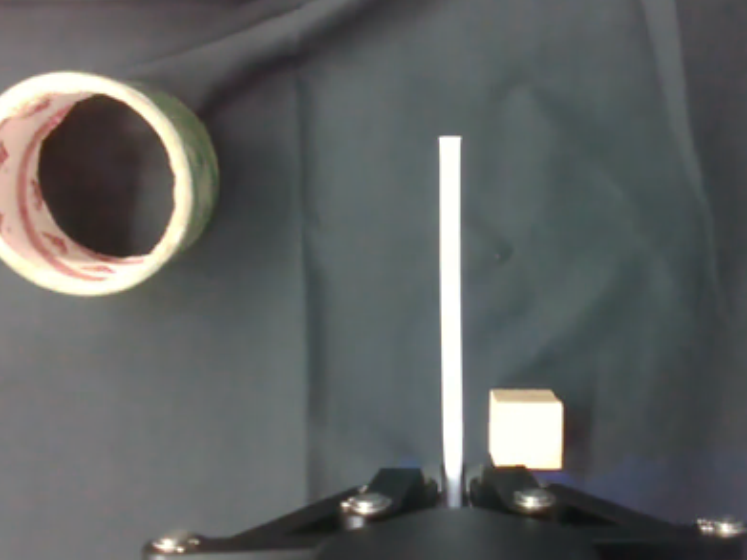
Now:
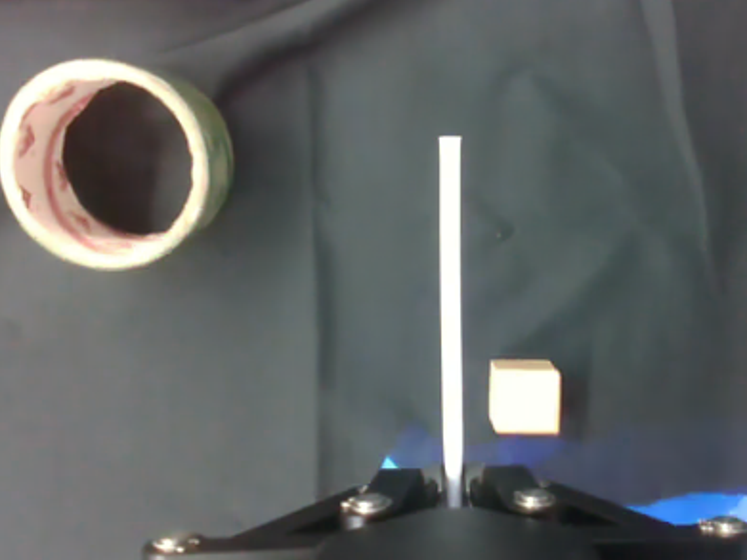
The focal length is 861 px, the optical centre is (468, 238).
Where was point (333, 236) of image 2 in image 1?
[323, 256]
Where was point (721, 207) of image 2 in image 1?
[729, 227]
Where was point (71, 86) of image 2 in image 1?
[46, 100]
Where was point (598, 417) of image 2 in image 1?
[601, 447]
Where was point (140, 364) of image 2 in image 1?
[118, 391]
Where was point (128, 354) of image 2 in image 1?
[106, 381]
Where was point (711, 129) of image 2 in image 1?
[719, 145]
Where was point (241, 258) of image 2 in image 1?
[226, 280]
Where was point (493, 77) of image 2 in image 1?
[492, 91]
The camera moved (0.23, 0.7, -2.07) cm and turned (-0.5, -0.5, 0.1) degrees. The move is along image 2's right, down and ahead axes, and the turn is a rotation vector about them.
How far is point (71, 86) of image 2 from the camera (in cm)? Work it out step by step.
In image 1: (46, 100)
Lens distortion: small
Without the rotation = (46, 100) rotated by (0.5, 0.5, -0.1) degrees = (54, 94)
Disparity in x = 54 - 71 = -17 px
Pixels from centre = 54 - 468 = -414 px
Depth = (focal length * move right - pixels from centre * move ahead) / disparity = (861 * 0.23 - (-414) * (-2.07)) / (-17) = (198.03 - 856.98) / (-17) = -658.95 / (-17) = 38.8 cm
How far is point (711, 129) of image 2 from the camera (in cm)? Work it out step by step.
In image 1: (719, 145)
Lens distortion: small
Without the rotation = (719, 145) rotated by (0.5, 0.5, -0.1) degrees = (727, 137)
Disparity in x = 727 - 711 = 16 px
Pixels from centre = 727 - 468 = 259 px
Depth = (focal length * move right - pixels from centre * move ahead) / disparity = (861 * 0.23 - 259 * (-2.07)) / 16 = (198.03 - (-536.13)) / 16 = 734.16 / 16 = 45.9 cm
